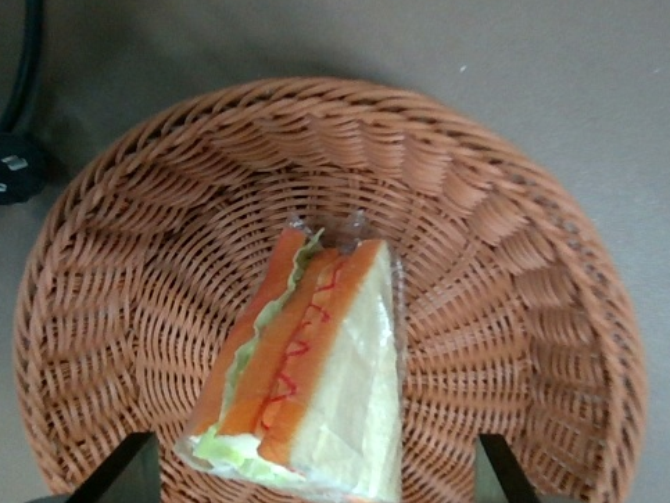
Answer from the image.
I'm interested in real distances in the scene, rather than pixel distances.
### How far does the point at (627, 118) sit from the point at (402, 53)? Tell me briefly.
They're about 0.11 metres apart.

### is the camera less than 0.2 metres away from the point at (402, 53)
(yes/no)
no

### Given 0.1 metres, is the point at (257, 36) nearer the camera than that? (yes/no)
no

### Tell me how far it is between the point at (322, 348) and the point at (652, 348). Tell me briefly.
0.19 metres or so.

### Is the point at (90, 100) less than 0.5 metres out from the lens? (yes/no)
yes

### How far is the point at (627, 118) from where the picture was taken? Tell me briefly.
Roughly 0.25 metres from the viewpoint.

